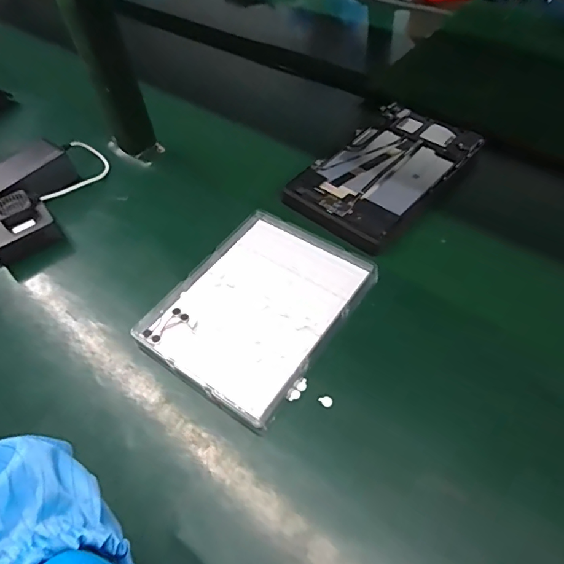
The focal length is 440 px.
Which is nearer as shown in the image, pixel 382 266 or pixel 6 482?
pixel 6 482

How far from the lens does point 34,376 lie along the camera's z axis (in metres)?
0.445

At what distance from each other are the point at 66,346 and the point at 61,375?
34 mm

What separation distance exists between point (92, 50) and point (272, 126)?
0.606 metres

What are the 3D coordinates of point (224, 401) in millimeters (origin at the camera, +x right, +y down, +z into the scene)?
(-51, 107, 393)

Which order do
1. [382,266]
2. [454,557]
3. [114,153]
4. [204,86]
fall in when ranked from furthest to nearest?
1. [204,86]
2. [114,153]
3. [382,266]
4. [454,557]

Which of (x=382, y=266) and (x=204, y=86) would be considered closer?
(x=382, y=266)

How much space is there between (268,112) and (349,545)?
3.211ft

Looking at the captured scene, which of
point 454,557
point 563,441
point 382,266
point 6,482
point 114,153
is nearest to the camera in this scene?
point 6,482

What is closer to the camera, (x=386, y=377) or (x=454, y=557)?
(x=454, y=557)

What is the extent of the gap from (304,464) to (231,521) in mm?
74

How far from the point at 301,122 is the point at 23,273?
2.450 ft

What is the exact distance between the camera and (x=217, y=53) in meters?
1.023

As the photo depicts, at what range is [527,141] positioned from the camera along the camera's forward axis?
0.648m

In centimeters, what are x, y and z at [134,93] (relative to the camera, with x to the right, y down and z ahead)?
(-20.0, -25.6, 59.5)

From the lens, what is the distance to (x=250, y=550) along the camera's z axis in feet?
1.066

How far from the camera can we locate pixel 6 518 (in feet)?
0.485

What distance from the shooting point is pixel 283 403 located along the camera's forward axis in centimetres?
40.4

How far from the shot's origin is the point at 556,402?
39.1 cm

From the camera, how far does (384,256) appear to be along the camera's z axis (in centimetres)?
51.0

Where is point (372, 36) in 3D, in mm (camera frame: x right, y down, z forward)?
(212, -575, 1029)

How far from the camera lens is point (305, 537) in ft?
1.101

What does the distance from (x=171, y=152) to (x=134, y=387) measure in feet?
1.229
